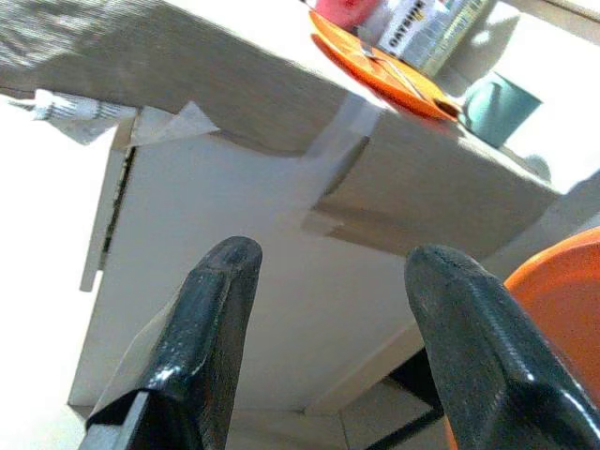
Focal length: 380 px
Looking through the camera, the spot at pixel (41, 16) is about 11.3in away.
Relative to the camera, the spot at pixel (57, 25) sits at a depth of 11.4in.
From the look of it, the spot at pixel (254, 122) is 14.8in from the camera.
